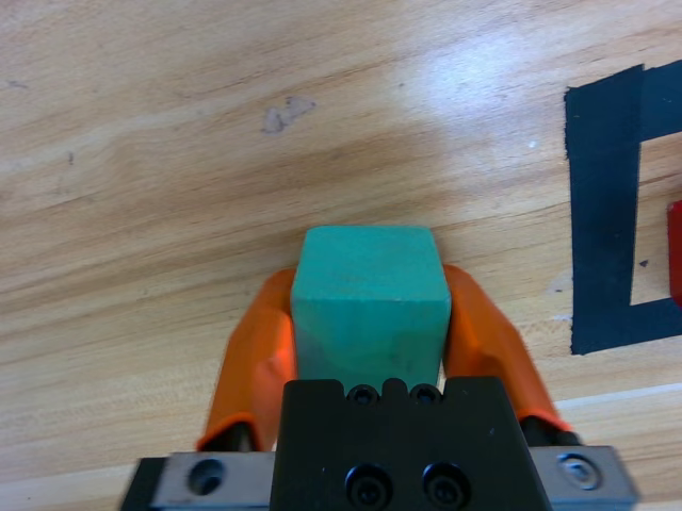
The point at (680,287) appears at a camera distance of 14.1 centimeters.
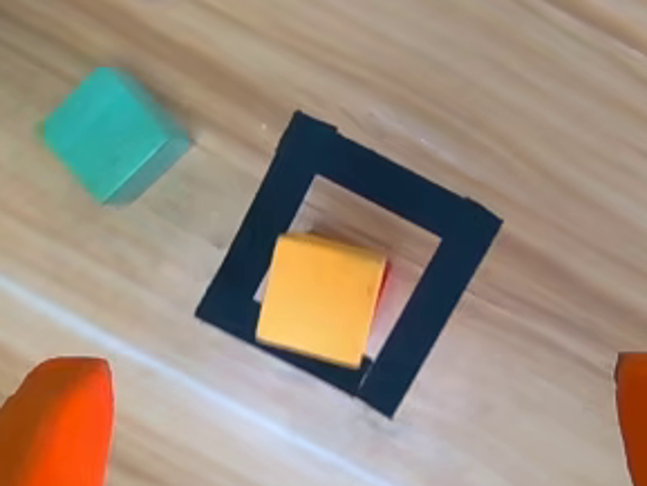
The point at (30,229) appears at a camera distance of 40.6 centimeters.
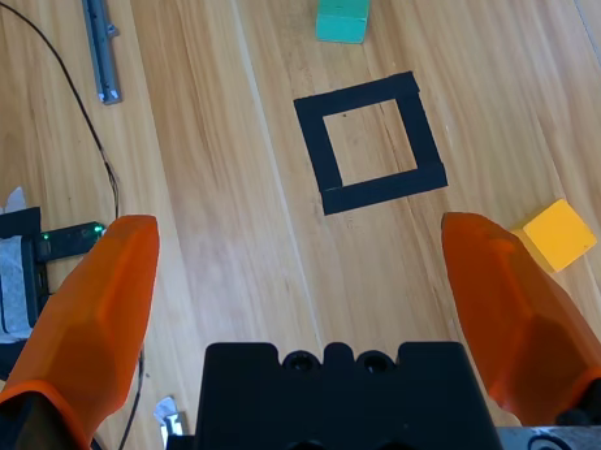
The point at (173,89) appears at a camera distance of 42.8 centimeters.
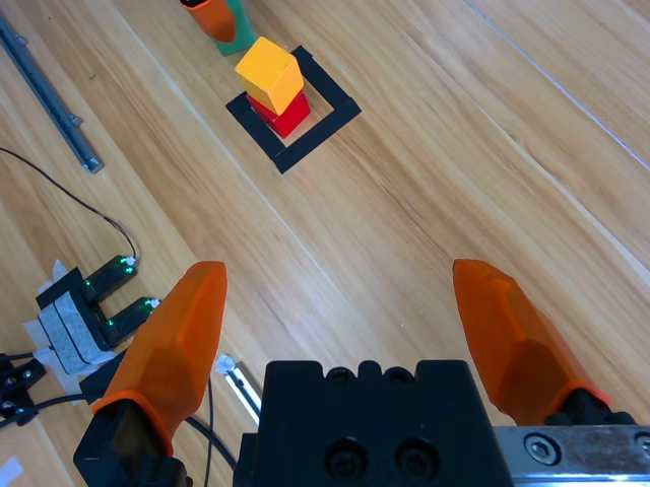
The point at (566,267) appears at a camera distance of 34.8 centimeters.
